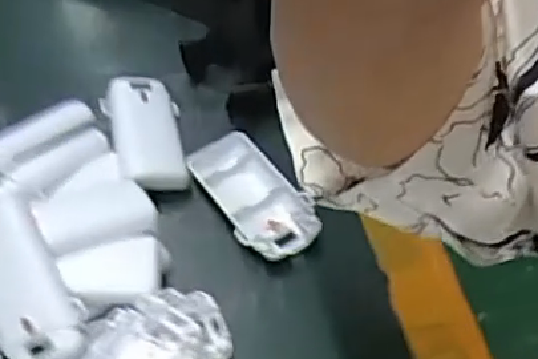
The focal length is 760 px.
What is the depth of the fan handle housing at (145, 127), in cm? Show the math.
Opposite edges: (133, 77), (155, 191)
True size ≈ 7.9 cm
Size in pixels = √((155 − 133)² + (191 − 77)²) = 116 px
Distance from the camera = focal length × true size ÷ size in pixels = 760 × 7.9 ÷ 116 = 51.8 cm
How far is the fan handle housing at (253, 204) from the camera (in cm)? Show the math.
Opposite edges: (202, 147), (303, 251)
True size ≈ 9.3 cm
Size in pixels = √((303 − 202)² + (251 − 147)²) = 145 px
Distance from the camera = focal length × true size ÷ size in pixels = 760 × 9.3 ÷ 145 = 48.7 cm
